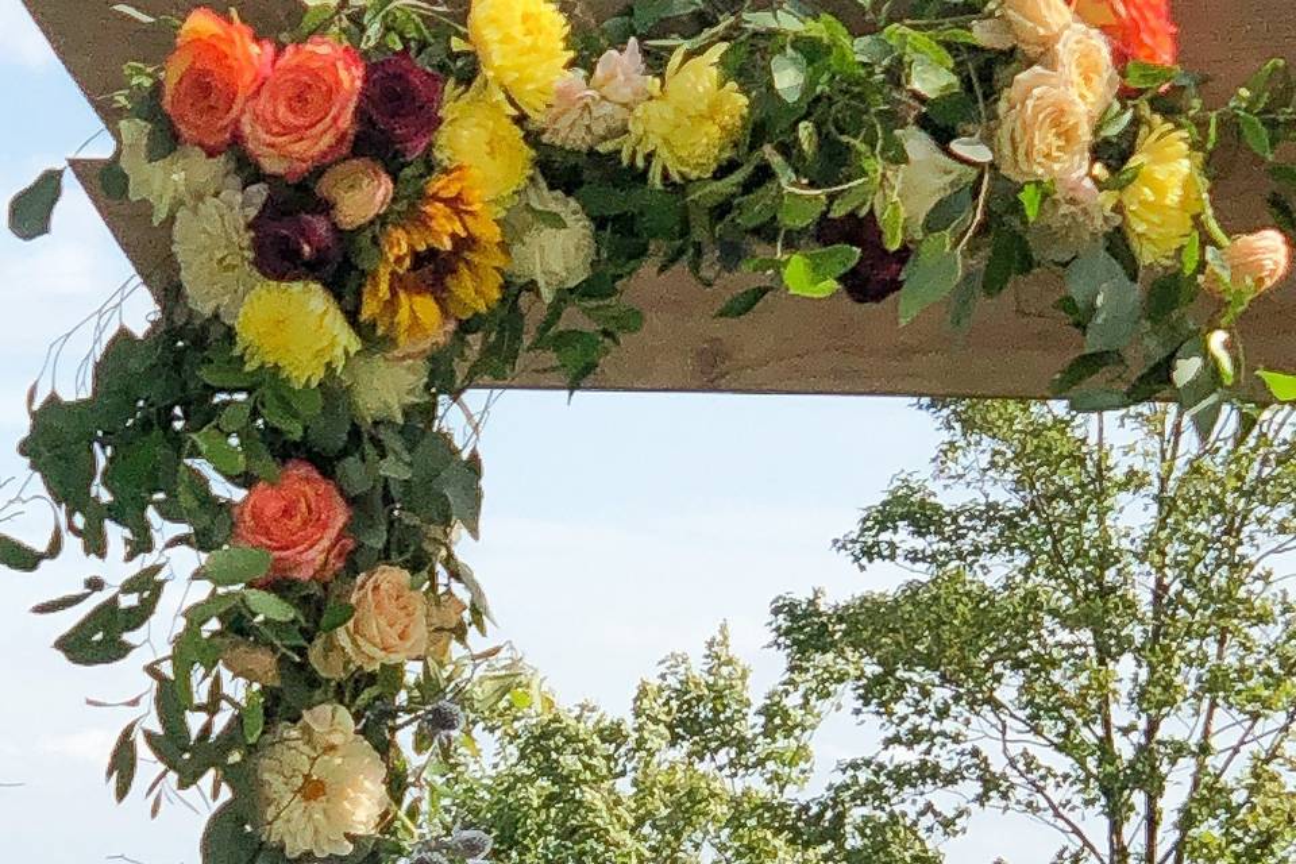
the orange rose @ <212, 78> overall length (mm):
71
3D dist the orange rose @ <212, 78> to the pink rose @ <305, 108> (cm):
5.5
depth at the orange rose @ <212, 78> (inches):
52.0
